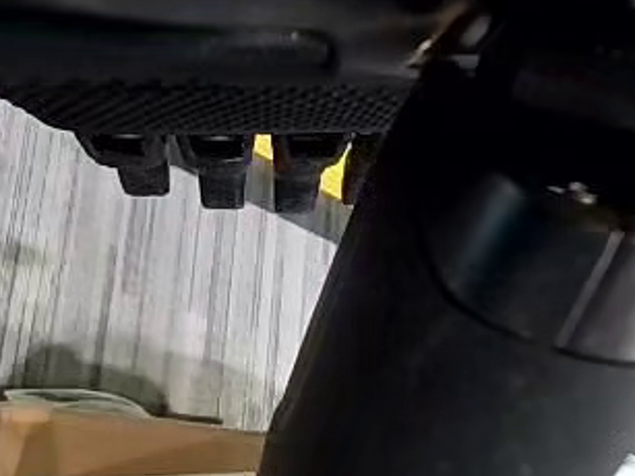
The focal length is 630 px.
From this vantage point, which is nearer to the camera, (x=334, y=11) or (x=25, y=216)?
(x=334, y=11)

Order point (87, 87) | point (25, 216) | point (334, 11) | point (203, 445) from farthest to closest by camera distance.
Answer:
point (25, 216) > point (203, 445) > point (87, 87) > point (334, 11)

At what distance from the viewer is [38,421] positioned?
14.11 inches

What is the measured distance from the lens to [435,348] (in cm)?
6.1

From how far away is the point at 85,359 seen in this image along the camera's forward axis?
599 mm

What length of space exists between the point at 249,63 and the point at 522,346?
0.124 ft

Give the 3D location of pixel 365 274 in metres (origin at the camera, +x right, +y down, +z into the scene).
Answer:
(0.005, 0.004, 0.064)

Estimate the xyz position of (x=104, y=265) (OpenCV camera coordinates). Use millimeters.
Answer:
(-221, 30, 627)

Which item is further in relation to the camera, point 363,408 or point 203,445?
point 203,445

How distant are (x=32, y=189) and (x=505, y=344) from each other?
1.966ft

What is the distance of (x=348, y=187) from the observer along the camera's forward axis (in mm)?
155

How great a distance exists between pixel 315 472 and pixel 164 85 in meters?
0.050

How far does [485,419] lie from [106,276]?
61.3 cm

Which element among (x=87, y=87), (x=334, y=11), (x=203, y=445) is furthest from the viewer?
(x=203, y=445)

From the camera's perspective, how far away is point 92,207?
625mm

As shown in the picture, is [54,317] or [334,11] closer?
[334,11]

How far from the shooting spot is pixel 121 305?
636mm

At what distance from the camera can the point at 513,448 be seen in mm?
63

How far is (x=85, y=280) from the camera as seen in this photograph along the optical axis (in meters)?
0.610

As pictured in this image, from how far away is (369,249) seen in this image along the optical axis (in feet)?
0.211

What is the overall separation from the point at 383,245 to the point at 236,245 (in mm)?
721

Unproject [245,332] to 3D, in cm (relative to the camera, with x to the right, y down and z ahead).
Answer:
(-9.2, 12.0, 77.0)
